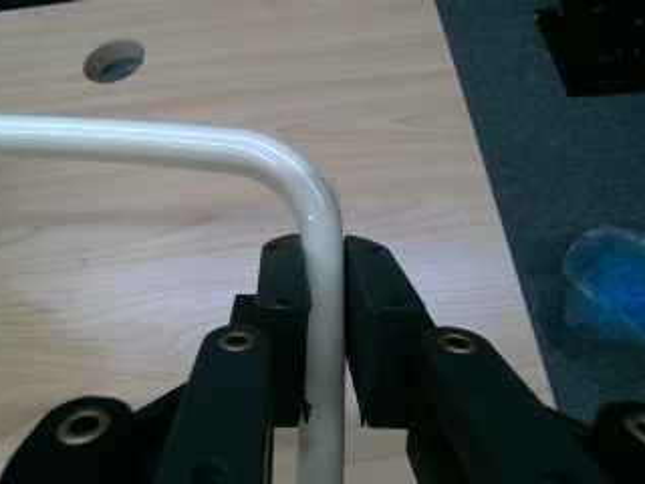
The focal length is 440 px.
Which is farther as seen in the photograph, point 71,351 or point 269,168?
point 71,351

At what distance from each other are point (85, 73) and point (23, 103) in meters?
0.052

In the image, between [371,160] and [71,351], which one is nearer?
[71,351]

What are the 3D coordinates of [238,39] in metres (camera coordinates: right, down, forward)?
(-0.065, -0.156, 0.333)

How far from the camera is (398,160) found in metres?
0.273

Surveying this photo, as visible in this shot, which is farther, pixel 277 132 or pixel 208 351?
pixel 277 132

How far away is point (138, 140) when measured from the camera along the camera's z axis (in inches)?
4.01

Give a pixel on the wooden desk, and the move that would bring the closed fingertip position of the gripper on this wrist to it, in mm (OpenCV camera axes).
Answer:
[162, 273], offset (-90, 11, 129)

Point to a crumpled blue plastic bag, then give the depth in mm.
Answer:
(635, 289), 739 mm

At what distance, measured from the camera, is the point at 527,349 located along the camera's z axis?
21.9 centimetres

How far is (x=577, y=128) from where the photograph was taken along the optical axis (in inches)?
43.52

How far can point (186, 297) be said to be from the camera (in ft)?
0.771

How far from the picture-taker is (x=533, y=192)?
102.6cm

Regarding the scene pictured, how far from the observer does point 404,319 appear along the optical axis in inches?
2.97

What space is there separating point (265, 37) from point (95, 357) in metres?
0.256

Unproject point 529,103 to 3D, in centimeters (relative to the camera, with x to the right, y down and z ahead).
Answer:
(51.5, -34.7, 114.7)

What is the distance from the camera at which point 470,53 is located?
1241mm

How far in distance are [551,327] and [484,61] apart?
0.738 meters

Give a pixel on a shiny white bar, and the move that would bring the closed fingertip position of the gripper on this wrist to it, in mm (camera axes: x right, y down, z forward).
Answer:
(315,243), offset (0, -6, -14)

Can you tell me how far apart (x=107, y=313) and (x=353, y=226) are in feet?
0.477
